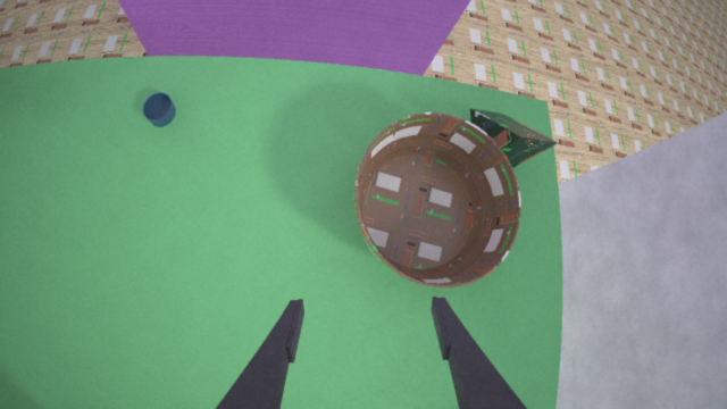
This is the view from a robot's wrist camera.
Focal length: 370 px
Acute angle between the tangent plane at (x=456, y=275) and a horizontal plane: 77°
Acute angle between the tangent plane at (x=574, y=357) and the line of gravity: 0°
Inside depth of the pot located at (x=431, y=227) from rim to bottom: 0.065m
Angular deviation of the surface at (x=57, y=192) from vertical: 90°
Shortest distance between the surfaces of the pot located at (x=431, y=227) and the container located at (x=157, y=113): 0.201m
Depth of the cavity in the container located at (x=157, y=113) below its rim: 0.013m
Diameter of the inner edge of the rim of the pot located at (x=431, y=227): 0.150m
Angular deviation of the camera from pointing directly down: 15°
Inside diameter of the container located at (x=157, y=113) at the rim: 0.031m
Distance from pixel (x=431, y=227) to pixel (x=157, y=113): 0.310m
